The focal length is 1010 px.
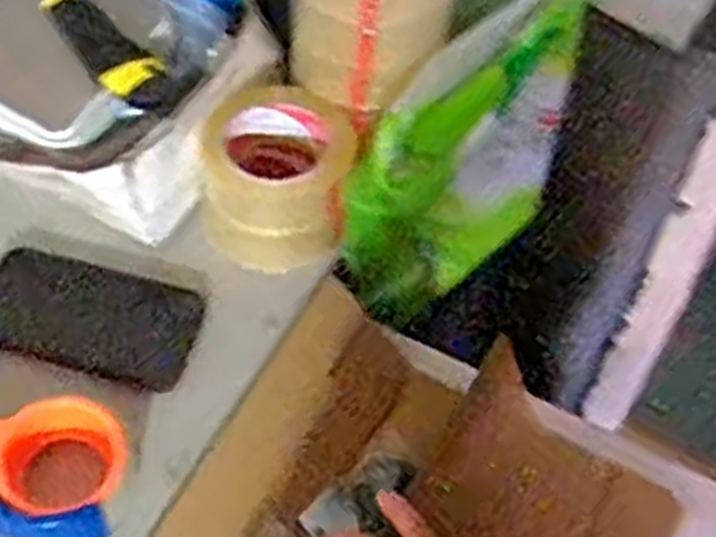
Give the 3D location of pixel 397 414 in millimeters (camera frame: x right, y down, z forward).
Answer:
(27, 105, 744)

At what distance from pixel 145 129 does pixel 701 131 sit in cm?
39.0

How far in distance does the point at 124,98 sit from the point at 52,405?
228mm

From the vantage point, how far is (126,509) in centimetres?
63.8

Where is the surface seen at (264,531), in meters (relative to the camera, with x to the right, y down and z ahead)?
(-0.063, 0.173, 0.671)

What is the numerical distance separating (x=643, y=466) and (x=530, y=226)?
219 millimetres

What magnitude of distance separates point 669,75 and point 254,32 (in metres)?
0.30

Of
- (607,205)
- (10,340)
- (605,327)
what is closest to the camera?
(10,340)

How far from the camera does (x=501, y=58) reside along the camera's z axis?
2.557 ft

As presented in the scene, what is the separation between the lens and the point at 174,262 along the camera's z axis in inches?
29.29

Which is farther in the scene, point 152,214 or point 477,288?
point 477,288

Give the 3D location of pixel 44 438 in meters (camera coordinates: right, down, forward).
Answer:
(-0.194, 0.107, 0.612)

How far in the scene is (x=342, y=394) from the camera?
73.5cm

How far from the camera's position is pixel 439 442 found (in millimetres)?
748

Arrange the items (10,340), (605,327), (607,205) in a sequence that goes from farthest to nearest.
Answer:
(605,327) > (607,205) > (10,340)

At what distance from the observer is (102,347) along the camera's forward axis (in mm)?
683

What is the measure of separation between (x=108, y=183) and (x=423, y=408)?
0.924ft

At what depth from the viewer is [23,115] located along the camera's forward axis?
726 mm

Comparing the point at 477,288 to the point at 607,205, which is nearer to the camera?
the point at 607,205

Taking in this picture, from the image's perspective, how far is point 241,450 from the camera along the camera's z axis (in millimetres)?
686

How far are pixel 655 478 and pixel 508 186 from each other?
0.25 meters

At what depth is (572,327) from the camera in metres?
0.94

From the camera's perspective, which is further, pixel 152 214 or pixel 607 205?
pixel 607 205
